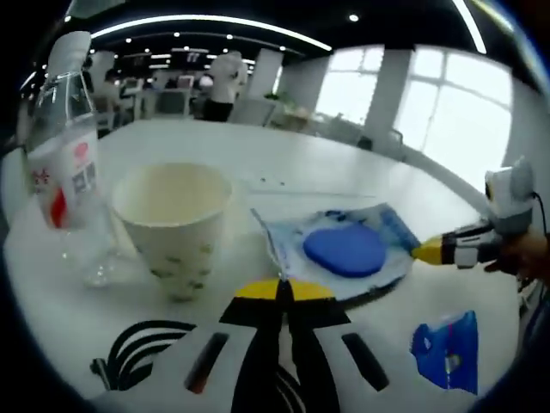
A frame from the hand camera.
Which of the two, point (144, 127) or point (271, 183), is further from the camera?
point (144, 127)
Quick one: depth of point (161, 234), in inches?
2.5
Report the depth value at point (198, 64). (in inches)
76.4
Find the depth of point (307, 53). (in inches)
156.7
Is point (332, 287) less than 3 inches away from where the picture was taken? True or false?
false
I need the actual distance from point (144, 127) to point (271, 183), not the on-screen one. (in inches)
22.5
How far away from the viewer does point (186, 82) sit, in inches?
80.6
